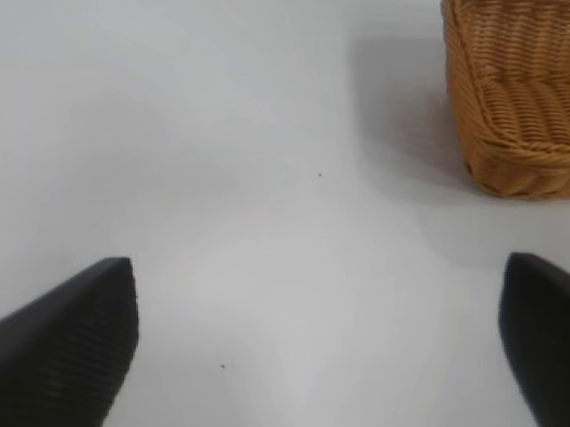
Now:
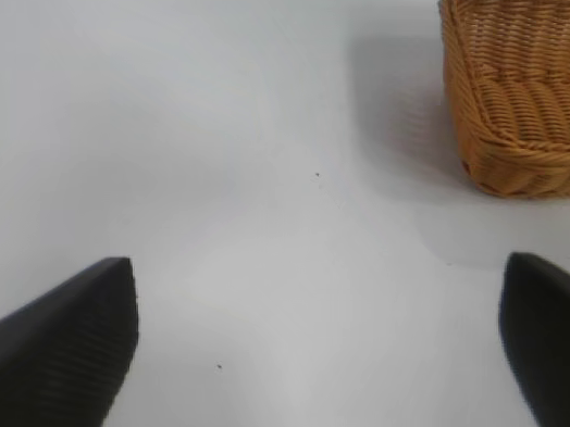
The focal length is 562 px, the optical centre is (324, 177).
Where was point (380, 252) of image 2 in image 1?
[381, 253]
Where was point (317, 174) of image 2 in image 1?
[319, 174]
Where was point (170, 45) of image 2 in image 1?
[173, 45]
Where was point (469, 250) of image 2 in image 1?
[471, 251]
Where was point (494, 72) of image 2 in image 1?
[496, 72]
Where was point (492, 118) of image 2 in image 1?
[494, 119]
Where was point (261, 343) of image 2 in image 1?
[263, 343]
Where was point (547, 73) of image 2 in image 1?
[550, 73]
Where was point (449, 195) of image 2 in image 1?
[451, 195]
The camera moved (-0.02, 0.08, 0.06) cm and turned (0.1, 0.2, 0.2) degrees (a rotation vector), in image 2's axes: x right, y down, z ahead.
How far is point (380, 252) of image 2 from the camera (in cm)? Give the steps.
In image 1: (381, 253)
Lens distortion: small
Corrected for the turn = (381, 253) rotated by (-0.1, -0.2, -0.2) degrees = (379, 254)
Parallax in y = 254 − 252 = 2 px, too small to triangulate
Depth ≈ 41.8 cm
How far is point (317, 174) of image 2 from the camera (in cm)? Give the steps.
In image 1: (319, 174)
Lens distortion: small
Corrected for the turn = (319, 174) rotated by (-0.1, -0.2, -0.2) degrees = (317, 175)
Parallax in y = 175 − 174 = 1 px, too small to triangulate
Depth ≈ 45.6 cm
